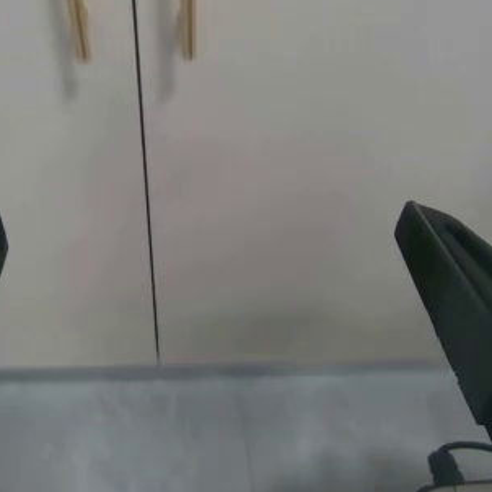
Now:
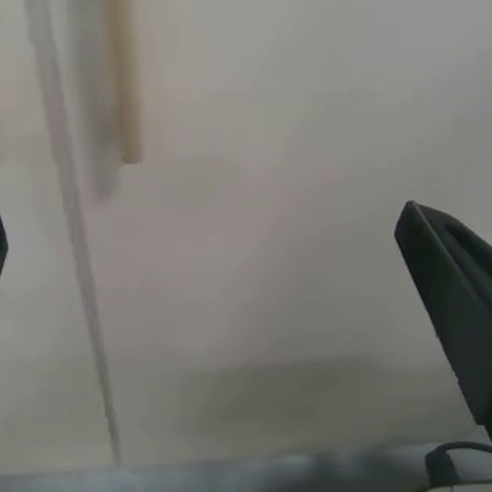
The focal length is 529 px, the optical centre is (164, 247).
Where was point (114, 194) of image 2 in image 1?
[173, 92]
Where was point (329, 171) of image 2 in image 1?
[335, 78]
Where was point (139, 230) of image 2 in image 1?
[189, 124]
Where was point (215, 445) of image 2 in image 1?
[242, 350]
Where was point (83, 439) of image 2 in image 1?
[131, 334]
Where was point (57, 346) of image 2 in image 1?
[119, 232]
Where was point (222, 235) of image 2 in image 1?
[252, 132]
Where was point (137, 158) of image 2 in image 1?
[192, 59]
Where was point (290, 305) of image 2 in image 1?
[306, 202]
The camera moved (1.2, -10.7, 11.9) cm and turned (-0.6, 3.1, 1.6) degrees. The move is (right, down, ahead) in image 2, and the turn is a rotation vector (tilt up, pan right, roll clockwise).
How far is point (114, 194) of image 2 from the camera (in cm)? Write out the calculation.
Match in image 1: (173, 92)
Lens distortion: small
Corrected for the turn = (173, 92) rotated by (0.6, -3.1, -1.6) degrees = (140, 86)
Disparity in y = 86 - 194 = -108 px
Pixels from centre = 86 - 247 = -161 px
Depth = (focal length * move down - pixels from centre * move ahead) / disparity = (529 * (-10.7) - (-161) * 11.9) / (-108) = (-5660.3 - (-1915.9)) / (-108) = -3744.4 / (-108) = 34.7 cm
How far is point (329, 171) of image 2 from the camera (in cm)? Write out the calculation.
Match in image 1: (335, 78)
Lens distortion: small
Corrected for the turn = (335, 78) rotated by (0.6, -3.1, -1.6) degrees = (300, 70)
Disparity in y = 70 - 171 = -101 px
Pixels from centre = 70 - 247 = -177 px
Depth = (focal length * move down - pixels from centre * move ahead) / disparity = (529 * (-10.7) - (-177) * 11.9) / (-101) = (-5660.3 - (-2106.3)) / (-101) = -3554 / (-101) = 35.2 cm
